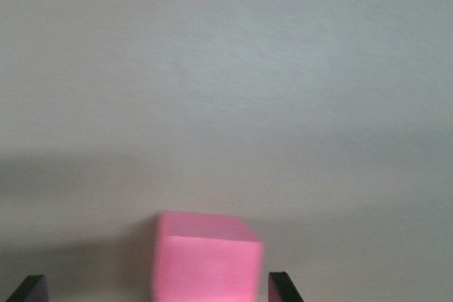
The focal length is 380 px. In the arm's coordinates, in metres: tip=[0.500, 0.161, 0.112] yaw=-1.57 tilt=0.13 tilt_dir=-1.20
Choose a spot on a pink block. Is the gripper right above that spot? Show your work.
Pink block: at (208, 253)
Going straight down, the gripper lands at: (149, 211)
Gap right in the picture ≈ 0.033 m
Gap up in the picture ≈ -0.012 m
Picture right, in the arm's axes = (cos(yaw), sin(yaw)) = (cos(-1.57), sin(-1.57)) = (0.001, -1.000)
Picture up, in the arm's axes = (-sin(yaw), cos(yaw)) = (1.000, 0.001)
Move = gap right × picture right + gap up × picture up = 0.033 × (0.001, -1.000) + (-0.012) × (1.000, 0.001) = (-0.012, -0.033) m
New position = tip + move = (0.500, 0.161) + (-0.012, -0.033) = (0.488, 0.128) m
Distance to move = √((-0.012)² + (-0.033)²) = 0.035 m
Lined up (within 0.02 m)? 0.035 ≥ 0.02, so no
